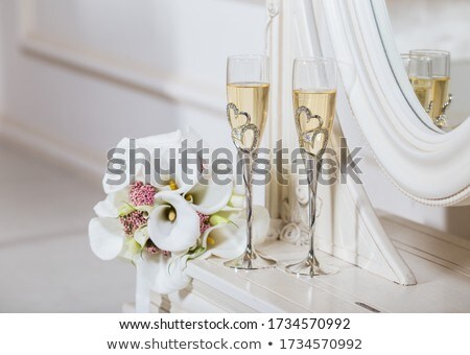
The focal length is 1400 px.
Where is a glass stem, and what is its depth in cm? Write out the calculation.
Position in the image: (312, 195)
Opposite edges: (311, 258), (312, 156)
Size in pixels = sqrt((312 - 311)^2 + (258 - 156)^2) = 102 px
Real size ≈ 11.9 cm
Distance from the camera = focal length * real size / size in pixels = 1400 * 11.9 / 102 = 163.3 cm
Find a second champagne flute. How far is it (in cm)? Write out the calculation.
Position in the image: (312, 137)
Opposite edges: (310, 277), (314, 57)
Size in pixels = sqrt((314 - 310)^2 + (277 - 57)^2) = 220 px
Real size ≈ 24.9 cm
Distance from the camera = focal length * real size / size in pixels = 1400 * 24.9 / 220 = 158.5 cm
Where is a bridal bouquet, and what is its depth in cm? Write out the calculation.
Position in the image: (166, 212)
Opposite edges: (103, 187), (260, 241)
Size in pixels = sqrt((260 - 103)^2 + (241 - 187)^2) = 166 px
Real size ≈ 20.3 cm
Distance from the camera = focal length * real size / size in pixels = 1400 * 20.3 / 166 = 171.2 cm
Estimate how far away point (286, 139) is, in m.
1.76
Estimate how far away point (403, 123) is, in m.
1.60
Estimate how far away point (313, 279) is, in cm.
163.5
